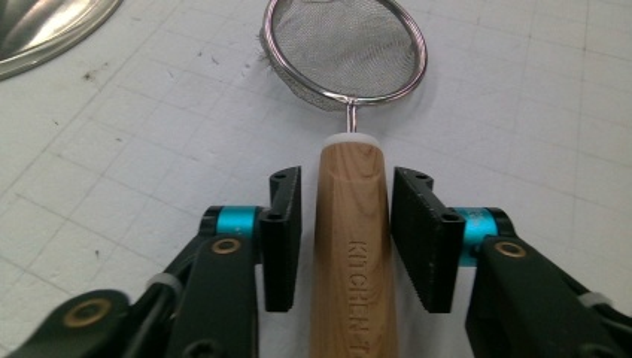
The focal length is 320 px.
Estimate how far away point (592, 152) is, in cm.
12.5
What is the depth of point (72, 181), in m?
0.13
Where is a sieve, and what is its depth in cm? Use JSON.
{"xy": [343, 46], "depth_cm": 15.0}
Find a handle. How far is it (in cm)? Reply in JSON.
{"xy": [354, 330], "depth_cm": 7.0}
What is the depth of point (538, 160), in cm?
12.4
